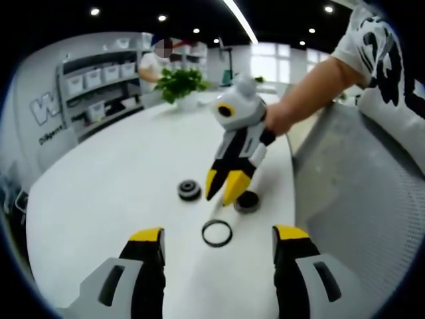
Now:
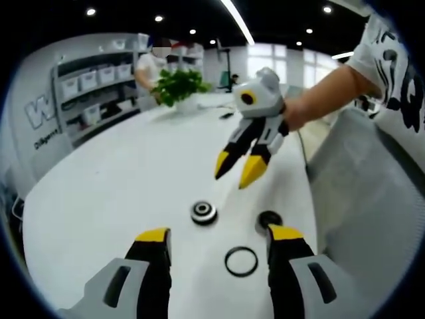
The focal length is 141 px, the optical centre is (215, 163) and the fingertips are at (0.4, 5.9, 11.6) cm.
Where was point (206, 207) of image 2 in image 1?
[191, 185]
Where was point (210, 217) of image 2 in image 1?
[194, 193]
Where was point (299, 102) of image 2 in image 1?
[281, 104]
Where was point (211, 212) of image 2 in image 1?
[195, 189]
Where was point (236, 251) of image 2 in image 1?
[213, 224]
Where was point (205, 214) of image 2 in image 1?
[190, 190]
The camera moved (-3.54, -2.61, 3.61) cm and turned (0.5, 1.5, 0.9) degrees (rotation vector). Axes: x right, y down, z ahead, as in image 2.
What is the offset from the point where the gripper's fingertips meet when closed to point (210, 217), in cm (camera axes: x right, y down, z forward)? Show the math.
Same point in image 1: (194, 193)
Lens distortion: too large to triangulate
Depth ≈ 20.3 cm
Right of the camera ≈ -0.7 cm
Down from the camera ≈ 8.3 cm
From the fingertips = (right, down, depth) - fingertips = (-0.7, 8.3, 20.3) - (0.4, 5.9, 11.6) = (-1.1, 2.4, 8.7) cm
Between the fingers? no
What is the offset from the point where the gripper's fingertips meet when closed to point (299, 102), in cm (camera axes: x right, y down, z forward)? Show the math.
Same point in image 1: (281, 104)
Lens distortion: too large to triangulate
Depth ≈ 22.9 cm
Right of the camera ≈ 16.8 cm
Down from the camera ≈ -12.3 cm
From the fingertips = (right, down, depth) - fingertips = (16.8, -12.3, 22.9) - (0.4, 5.9, 11.6) = (16.4, -18.2, 11.3) cm
Between the fingers? no
